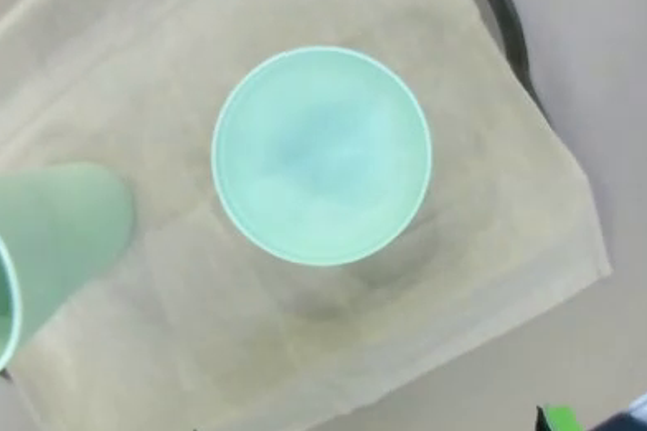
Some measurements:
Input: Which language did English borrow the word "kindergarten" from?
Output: English borrowed the word from German.
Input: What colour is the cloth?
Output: The cloth is beige.
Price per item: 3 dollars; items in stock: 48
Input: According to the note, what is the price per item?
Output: 3 dollars
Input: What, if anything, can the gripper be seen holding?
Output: Nothing that can be seen
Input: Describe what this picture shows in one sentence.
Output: Two pale green cup-like containers, one upright and one on its side, rest on a beige cloth over a light grey surface.
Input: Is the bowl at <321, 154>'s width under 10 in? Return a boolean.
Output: True
